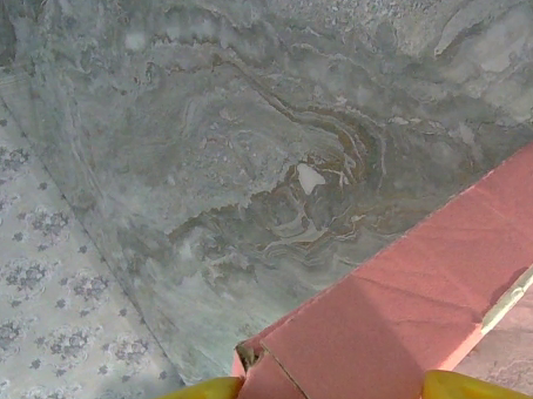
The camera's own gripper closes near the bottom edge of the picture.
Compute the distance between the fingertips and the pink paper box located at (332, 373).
~0.3 inches
